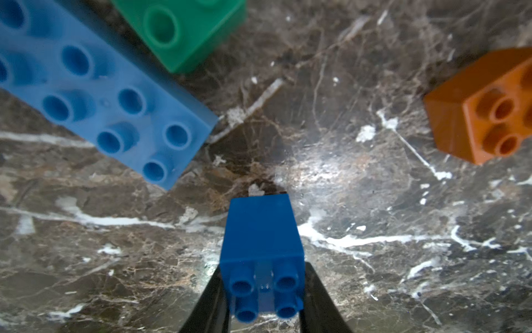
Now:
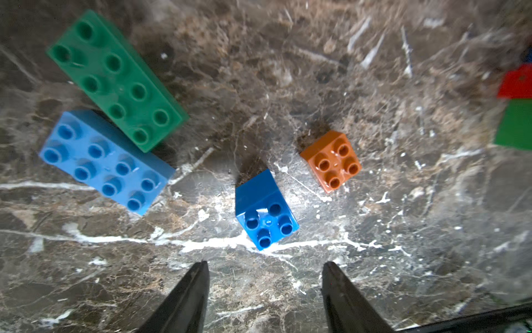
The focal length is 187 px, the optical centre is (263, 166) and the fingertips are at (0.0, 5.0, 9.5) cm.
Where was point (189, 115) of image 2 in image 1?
[247, 11]
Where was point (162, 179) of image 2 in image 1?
[202, 127]
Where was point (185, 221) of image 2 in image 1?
[228, 200]
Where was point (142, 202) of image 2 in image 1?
[167, 168]
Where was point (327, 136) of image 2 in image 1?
[490, 60]
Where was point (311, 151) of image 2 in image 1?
[461, 88]
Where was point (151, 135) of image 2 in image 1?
[183, 28]
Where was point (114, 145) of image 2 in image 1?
[113, 51]
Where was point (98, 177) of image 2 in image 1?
[90, 119]
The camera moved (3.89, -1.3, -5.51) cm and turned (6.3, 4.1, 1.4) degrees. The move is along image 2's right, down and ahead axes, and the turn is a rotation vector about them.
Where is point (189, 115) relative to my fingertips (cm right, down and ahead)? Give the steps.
Match in image 1: (247, 11)
Lens distortion: small
With the camera's turn undone = (247, 11) rotated by (-6.3, -4.1, -1.4) degrees = (232, 42)
Parallax in y = 42 - 115 = -73 px
Pixels from centre = 42 - 166 = -124 px
Depth = (focal length * move down - pixels from centre * move ahead) / parallax = (187 * (-1.3) - (-124) * (-5.51)) / (-73) = (-243.1 - 683.24) / (-73) = -926.34 / (-73) = 12.7 cm
Right of the camera ≈ -5.0 cm
Down from the camera ≈ -3.3 cm
From the fingertips = (right, down, depth) - fingertips = (-5.0, -3.3, 12.7) - (0.0, 5.0, 9.5) = (-5.0, -8.3, 3.2) cm
Between the fingers? no
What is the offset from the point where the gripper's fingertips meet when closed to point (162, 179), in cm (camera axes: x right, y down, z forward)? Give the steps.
Match in image 1: (202, 127)
Lens distortion: small
With the camera's turn undone = (202, 127) rotated by (-6.3, -4.1, -1.4) degrees = (187, 149)
Parallax in y = 149 - 179 = -30 px
Pixels from centre = 149 - 166 = -17 px
Depth = (focal length * move down - pixels from centre * move ahead) / parallax = (187 * (-1.3) - (-17) * (-5.51)) / (-30) = (-243.1 - 93.67) / (-30) = -336.77 / (-30) = 11.2 cm
Right of the camera = (x - centre x) * depth / focal length = (162 - 263) * 11.2 / 187 = -6.0 cm
Down from the camera = (y - centre y) * depth / focal length = (179 - 166) * 11.2 / 187 = 0.8 cm
From the fingertips = (right, down, depth) - fingertips = (-6.0, 0.8, 11.2) - (0.0, 5.0, 9.5) = (-6.0, -4.2, 1.7) cm
Between the fingers? no
